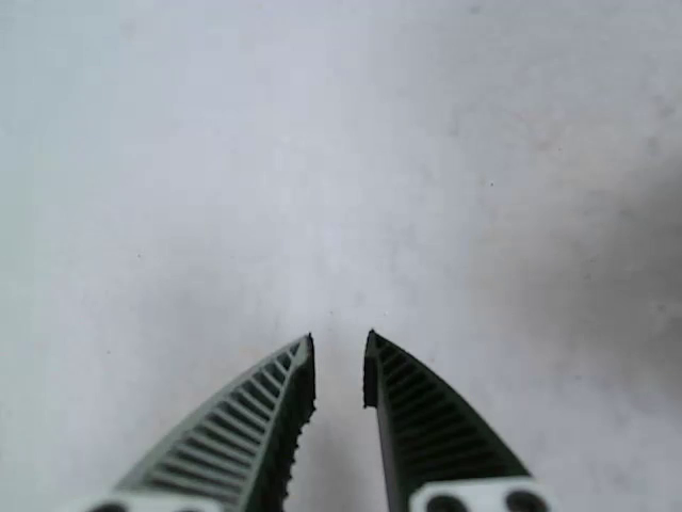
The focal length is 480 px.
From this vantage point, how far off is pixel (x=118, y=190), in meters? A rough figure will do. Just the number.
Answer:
0.24
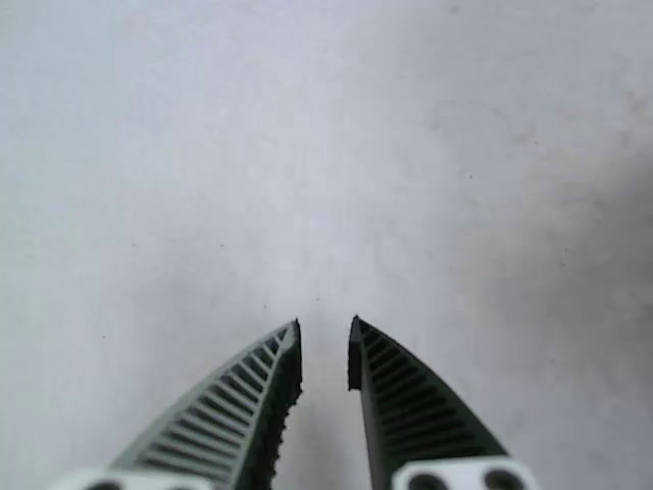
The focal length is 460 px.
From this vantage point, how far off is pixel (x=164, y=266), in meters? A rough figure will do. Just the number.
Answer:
0.22
